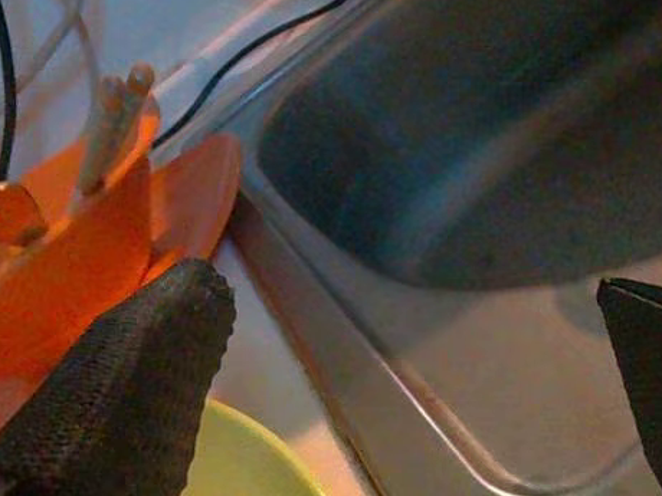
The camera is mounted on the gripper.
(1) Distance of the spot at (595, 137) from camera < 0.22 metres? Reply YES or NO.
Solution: NO
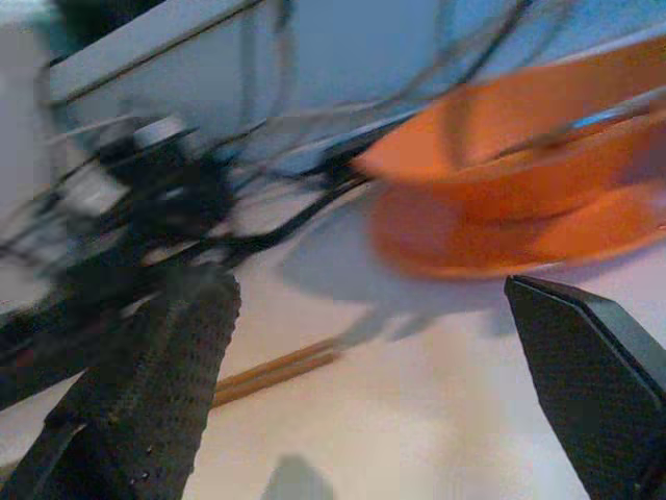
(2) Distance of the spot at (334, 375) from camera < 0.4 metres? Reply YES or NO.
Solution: YES
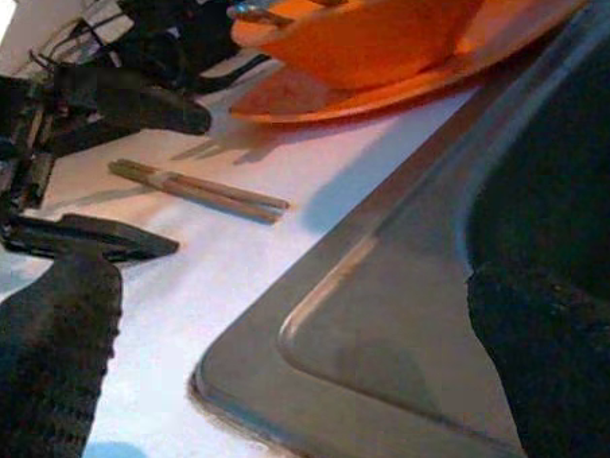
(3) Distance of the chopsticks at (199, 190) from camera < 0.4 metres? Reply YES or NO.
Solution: YES
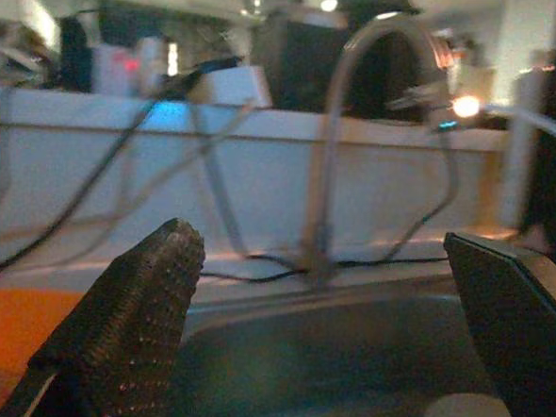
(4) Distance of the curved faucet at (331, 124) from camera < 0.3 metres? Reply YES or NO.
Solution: NO
